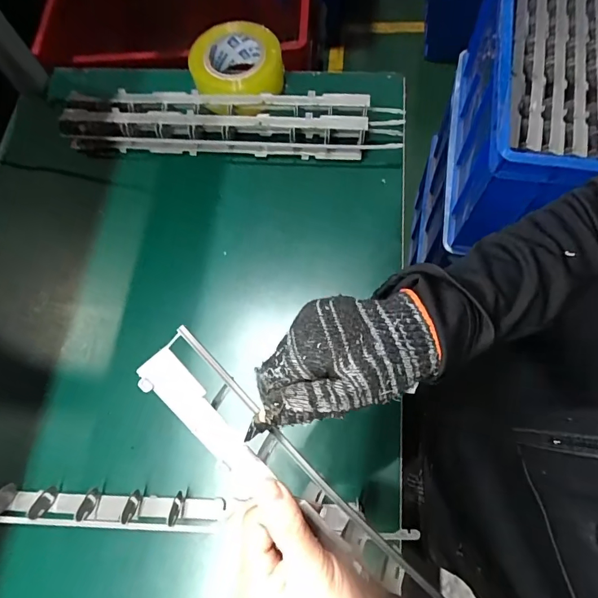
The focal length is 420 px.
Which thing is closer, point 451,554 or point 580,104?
point 451,554

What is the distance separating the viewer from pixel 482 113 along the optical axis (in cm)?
72.2

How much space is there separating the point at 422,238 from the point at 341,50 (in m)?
1.266

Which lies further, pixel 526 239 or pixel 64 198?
pixel 64 198

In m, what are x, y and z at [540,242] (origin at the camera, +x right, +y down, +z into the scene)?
(0.170, -0.040, 0.296)

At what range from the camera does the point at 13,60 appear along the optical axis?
0.606 m

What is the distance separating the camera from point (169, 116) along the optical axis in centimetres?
56.6

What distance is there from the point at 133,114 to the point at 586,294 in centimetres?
56.6

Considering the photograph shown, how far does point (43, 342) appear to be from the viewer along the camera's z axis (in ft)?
1.774

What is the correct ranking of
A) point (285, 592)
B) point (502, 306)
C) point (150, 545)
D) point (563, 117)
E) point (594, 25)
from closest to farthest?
1. point (285, 592)
2. point (502, 306)
3. point (150, 545)
4. point (563, 117)
5. point (594, 25)

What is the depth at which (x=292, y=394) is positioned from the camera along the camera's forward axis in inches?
9.87

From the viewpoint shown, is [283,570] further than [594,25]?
No

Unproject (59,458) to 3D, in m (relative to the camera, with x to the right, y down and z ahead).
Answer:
(-0.270, 0.180, 0.474)

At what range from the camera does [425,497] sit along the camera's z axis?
501 mm

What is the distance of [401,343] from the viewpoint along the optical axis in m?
0.256

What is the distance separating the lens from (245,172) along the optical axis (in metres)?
0.599

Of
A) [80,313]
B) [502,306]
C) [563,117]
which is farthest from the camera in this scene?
[563,117]

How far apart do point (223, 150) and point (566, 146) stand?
51.2 centimetres

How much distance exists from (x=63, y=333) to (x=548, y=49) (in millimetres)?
875

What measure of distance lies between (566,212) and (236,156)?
0.428 meters

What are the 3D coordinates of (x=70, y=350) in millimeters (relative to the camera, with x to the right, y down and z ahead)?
(-288, 65, 529)

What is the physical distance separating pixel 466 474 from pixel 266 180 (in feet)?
1.436

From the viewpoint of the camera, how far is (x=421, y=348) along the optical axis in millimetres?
259
